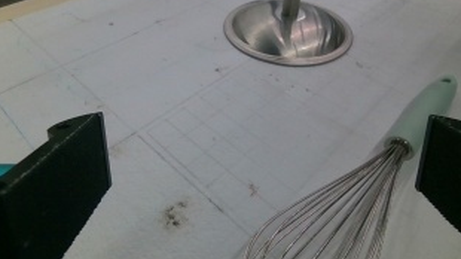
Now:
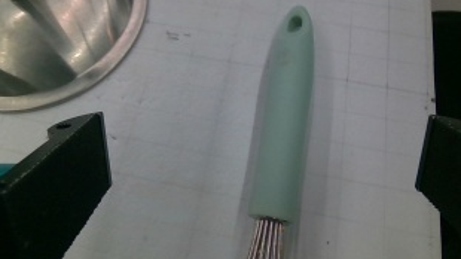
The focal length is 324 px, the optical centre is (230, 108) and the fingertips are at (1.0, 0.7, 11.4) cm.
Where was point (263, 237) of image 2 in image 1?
[382, 158]
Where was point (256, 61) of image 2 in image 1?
[409, 95]
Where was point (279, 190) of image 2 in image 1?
[411, 131]
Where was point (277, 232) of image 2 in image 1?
[398, 157]
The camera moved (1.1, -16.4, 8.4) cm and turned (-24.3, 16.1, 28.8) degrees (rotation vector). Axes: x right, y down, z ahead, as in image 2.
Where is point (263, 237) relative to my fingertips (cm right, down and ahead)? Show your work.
Same point in image 1: (382, 158)
Lens distortion: small
Corrected for the turn = (382, 158) rotated by (24.3, -16.1, -28.8) degrees = (261, -32)
Disparity in y = -32 - 237 = -269 px
Pixels from centre = -32 - 108 = -140 px
Depth = (focal length * move down - pixels from centre * move ahead) / disparity = (324 * (-16.4) - (-140) * 8.4) / (-269) = (-5313.6 - (-1176)) / (-269) = -4137.6 / (-269) = 15.4 cm
Right of the camera = (x - centre x) * depth / focal length = (263 - 230) * 15.4 / 324 = 1.6 cm
Down from the camera = (y - centre y) * depth / focal length = (237 - 108) * 15.4 / 324 = 6.1 cm
From the fingertips = (right, down, depth) - fingertips = (1.6, 6.1, 15.4) - (1.0, 0.7, 11.4) = (0.6, 5.4, 4.0) cm
Is that point where the fingertips would close? no
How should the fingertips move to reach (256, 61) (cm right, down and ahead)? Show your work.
Same point in image 1: (409, 95)
Lens distortion: small
Corrected for the turn = (409, 95) rotated by (24.3, -16.1, -28.8) degrees = (260, -111)
Disparity in y = -111 - 61 = -172 px
Pixels from centre = -111 - 108 = -219 px
Depth = (focal length * move down - pixels from centre * move ahead) / disparity = (324 * (-16.4) - (-219) * 8.4) / (-172) = (-5313.6 - (-1839.6)) / (-172) = -3474 / (-172) = 20.2 cm
Right of the camera = (x - centre x) * depth / focal length = (256 - 230) * 20.2 / 324 = 1.6 cm
Down from the camera = (y - centre y) * depth / focal length = (61 - 108) * 20.2 / 324 = -2.9 cm
From the fingertips = (right, down, depth) - fingertips = (1.6, -2.9, 20.2) - (1.0, 0.7, 11.4) = (0.6, -3.6, 8.8) cm
Is that point where the fingertips would close? no
